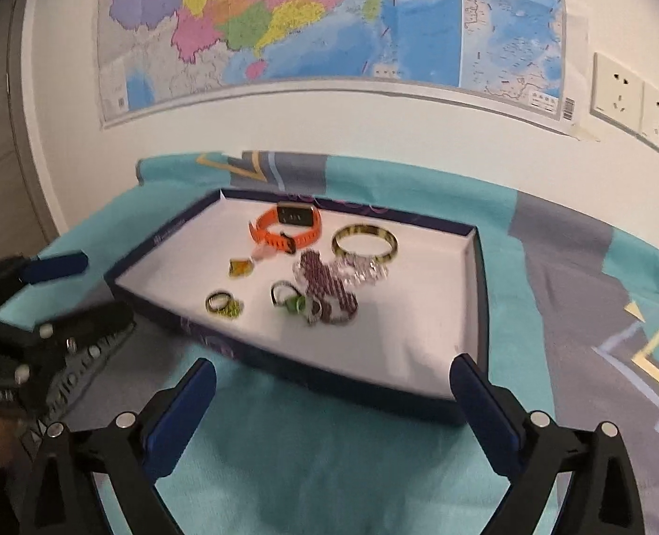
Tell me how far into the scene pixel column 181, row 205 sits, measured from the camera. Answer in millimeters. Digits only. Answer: 380
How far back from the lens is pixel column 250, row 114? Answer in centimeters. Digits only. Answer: 38.6
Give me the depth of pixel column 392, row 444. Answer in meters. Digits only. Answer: 0.131
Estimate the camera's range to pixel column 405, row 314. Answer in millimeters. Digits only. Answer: 205
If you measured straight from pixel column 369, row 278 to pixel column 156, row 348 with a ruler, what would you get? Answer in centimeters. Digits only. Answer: 17.6
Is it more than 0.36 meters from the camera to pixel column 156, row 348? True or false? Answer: false
